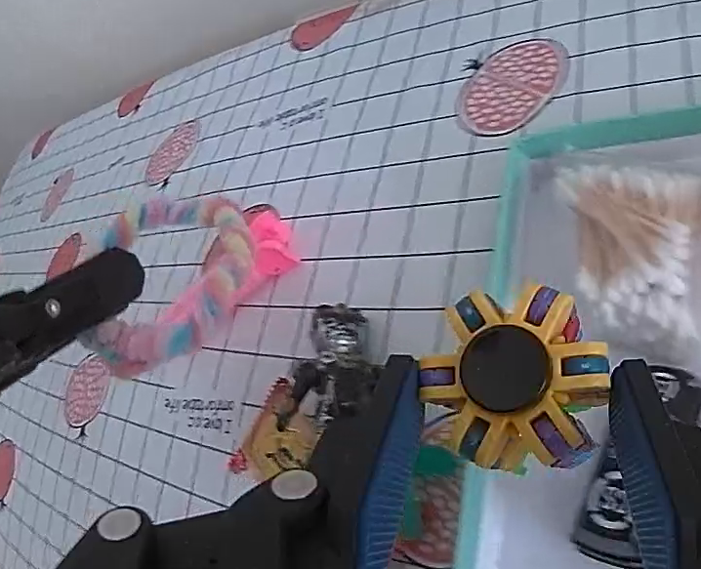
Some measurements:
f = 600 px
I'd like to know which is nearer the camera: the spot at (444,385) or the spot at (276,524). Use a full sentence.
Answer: Of the spot at (444,385) and the spot at (276,524), the one in front from the camera's view is the spot at (276,524).
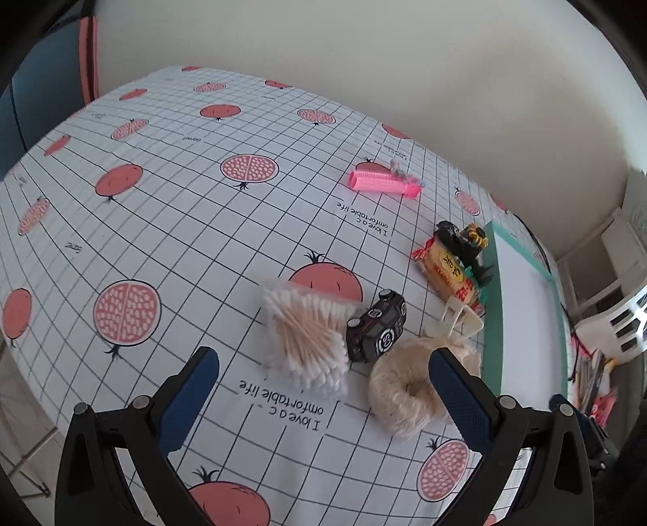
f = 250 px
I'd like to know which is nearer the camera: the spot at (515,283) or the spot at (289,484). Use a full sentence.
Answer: Of the spot at (515,283) and the spot at (289,484), the one in front from the camera's view is the spot at (289,484).
